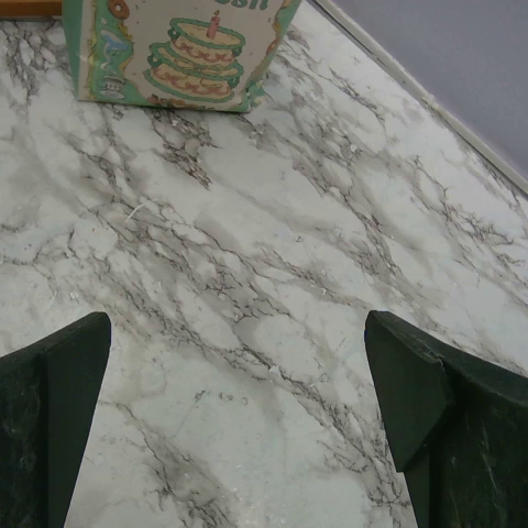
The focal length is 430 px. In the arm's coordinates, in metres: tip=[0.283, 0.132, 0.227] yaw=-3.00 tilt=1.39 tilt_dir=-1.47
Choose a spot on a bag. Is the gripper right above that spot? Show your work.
Bag: pixel (178, 54)
Where the gripper would land: (185, 422)
Offset right in the image ≈ -0.035 m
Offset up in the image ≈ 0.302 m
Image right, in the arm's axes = (cos(yaw), sin(yaw)) = (cos(-3.00), sin(-3.00)) = (-0.990, -0.141)
Image up, in the arm's axes = (-sin(yaw), cos(yaw)) = (0.141, -0.990)
Move = offset right · image right + offset up · image up = -0.035 · (-0.990, -0.141) + 0.302 · (0.141, -0.990) = (0.077, -0.294) m
Goal = tip + move = (0.283, 0.132) + (0.077, -0.294) = (0.360, -0.162) m
Length of the move = √(0.077² + (-0.294)²) = 0.304 m
Lined up (within 0.02 m)? 0.304 ≥ 0.02, so no
